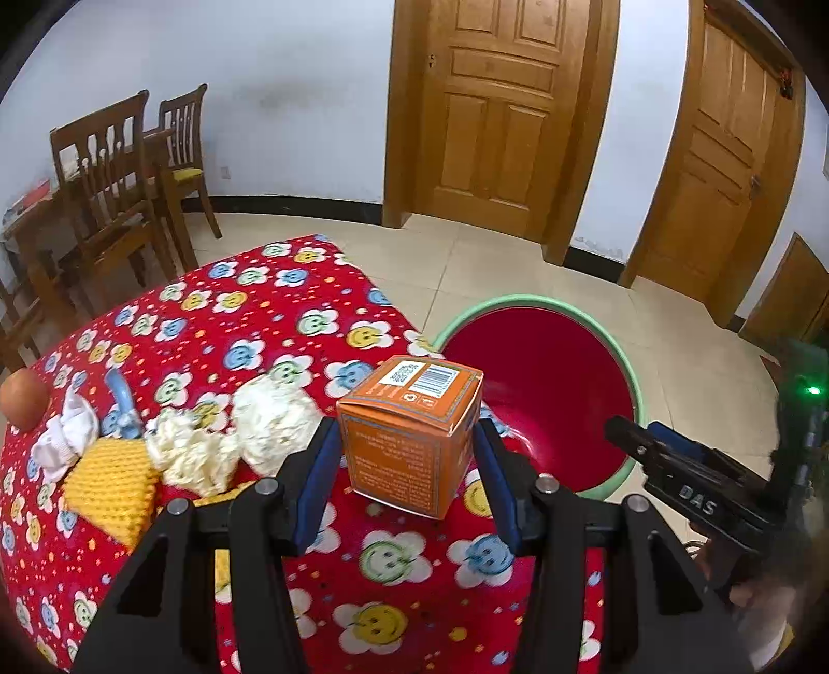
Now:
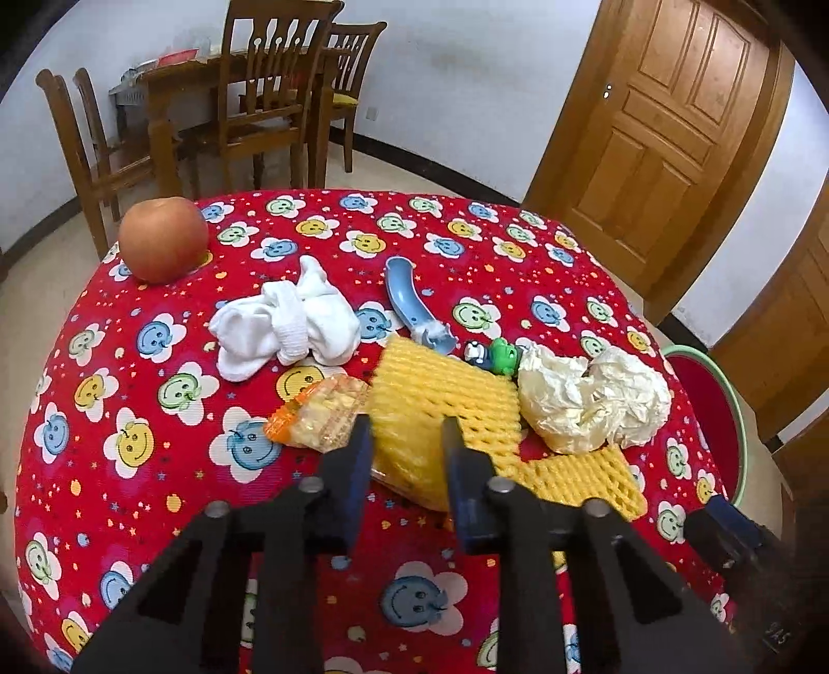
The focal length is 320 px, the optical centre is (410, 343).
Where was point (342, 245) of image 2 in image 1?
[107, 363]
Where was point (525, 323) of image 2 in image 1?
[212, 377]
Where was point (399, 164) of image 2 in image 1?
[263, 211]
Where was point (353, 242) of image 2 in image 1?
[113, 357]
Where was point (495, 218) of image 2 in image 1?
[232, 271]
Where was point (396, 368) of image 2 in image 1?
[90, 456]
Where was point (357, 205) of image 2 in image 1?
[124, 318]
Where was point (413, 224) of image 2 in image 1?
[155, 318]
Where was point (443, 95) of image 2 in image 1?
[279, 131]
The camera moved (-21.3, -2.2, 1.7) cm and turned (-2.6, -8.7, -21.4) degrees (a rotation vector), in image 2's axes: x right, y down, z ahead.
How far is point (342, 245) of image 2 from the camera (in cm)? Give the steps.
In image 1: (107, 363)
Lens distortion: too large to triangulate
Depth by eye ≈ 24.7 cm
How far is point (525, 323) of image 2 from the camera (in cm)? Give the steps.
In image 1: (212, 377)
Lens distortion: too large to triangulate
Depth by eye ≈ 23.1 cm
